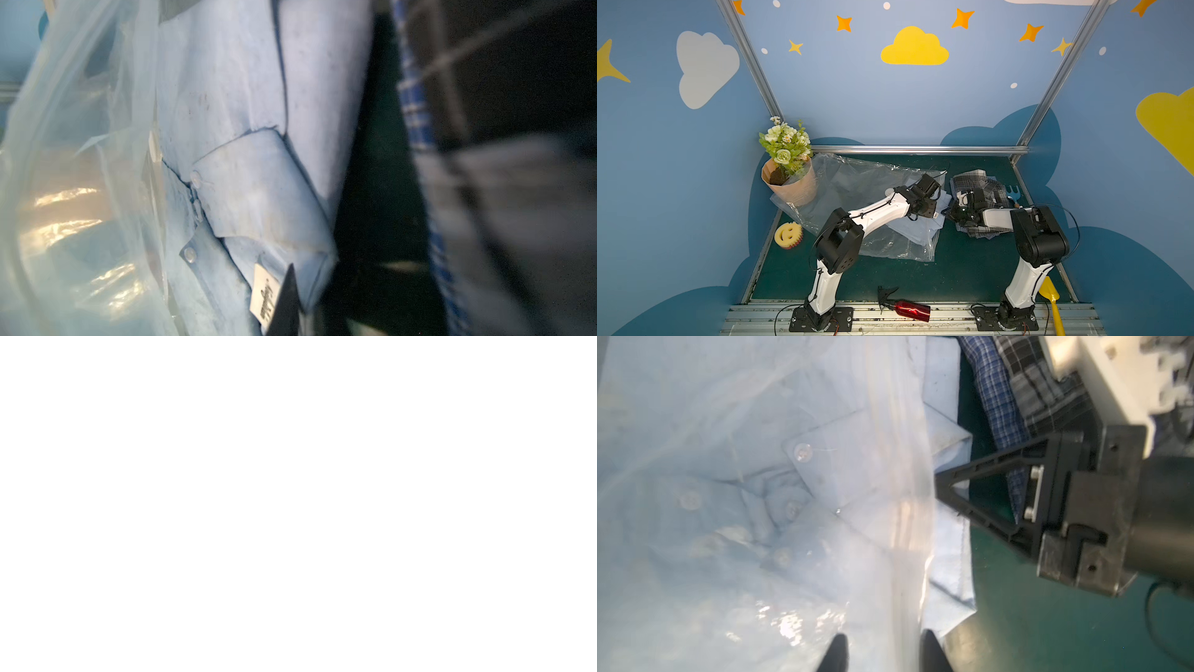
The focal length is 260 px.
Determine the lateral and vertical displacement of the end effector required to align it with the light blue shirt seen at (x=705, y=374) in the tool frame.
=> 109 mm left, then 64 mm up
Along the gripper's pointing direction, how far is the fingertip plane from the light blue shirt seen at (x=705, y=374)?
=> 107 mm
